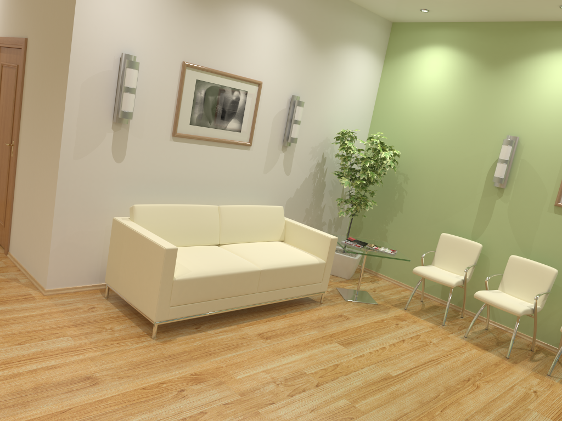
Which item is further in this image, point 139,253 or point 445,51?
point 445,51

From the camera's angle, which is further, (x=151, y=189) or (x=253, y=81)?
(x=253, y=81)

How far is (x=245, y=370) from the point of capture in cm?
357

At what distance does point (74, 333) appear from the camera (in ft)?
11.9

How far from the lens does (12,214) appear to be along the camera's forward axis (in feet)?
15.7

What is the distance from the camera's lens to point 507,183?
17.8 ft

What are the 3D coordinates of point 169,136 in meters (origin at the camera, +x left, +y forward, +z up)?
(1.06, 4.60, 0.70)

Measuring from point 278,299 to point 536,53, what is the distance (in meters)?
3.80

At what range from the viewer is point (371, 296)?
570 centimetres

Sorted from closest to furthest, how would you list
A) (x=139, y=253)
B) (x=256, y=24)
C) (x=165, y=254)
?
(x=165, y=254), (x=139, y=253), (x=256, y=24)

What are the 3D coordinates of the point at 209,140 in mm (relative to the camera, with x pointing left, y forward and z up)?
(721, 4897, 710)

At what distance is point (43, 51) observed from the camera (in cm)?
422

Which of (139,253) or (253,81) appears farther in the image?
(253,81)

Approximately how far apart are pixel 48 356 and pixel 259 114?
3.16m

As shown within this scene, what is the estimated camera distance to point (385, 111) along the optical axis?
6.56 metres

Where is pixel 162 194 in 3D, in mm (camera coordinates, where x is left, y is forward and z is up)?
(1150, 4711, 157)

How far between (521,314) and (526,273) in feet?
2.18

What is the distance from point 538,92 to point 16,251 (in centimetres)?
558

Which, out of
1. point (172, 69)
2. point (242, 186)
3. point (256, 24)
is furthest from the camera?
point (242, 186)

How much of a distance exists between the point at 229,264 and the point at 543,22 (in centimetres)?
418

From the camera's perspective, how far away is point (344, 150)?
19.2 feet

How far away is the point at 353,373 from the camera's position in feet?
12.6

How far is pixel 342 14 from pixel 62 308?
174 inches
